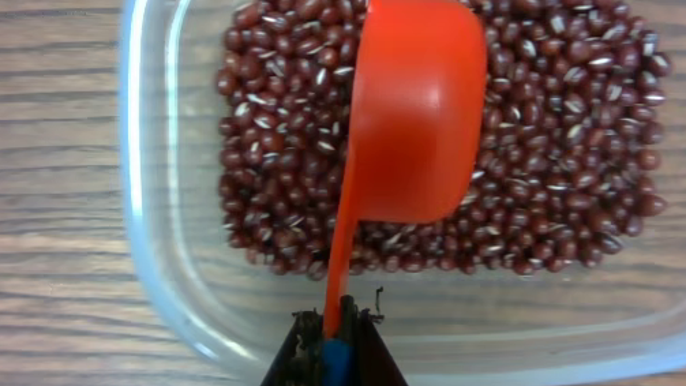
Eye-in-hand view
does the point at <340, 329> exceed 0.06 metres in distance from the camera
yep

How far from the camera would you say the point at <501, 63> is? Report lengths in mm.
roughly 138 millimetres

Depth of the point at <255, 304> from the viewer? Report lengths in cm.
roughly 17.2 centimetres

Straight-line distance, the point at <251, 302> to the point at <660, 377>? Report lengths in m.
roughly 0.173 metres

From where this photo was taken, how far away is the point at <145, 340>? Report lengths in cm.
roughly 17.1 centimetres

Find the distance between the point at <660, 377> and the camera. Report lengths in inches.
roughly 7.3 inches

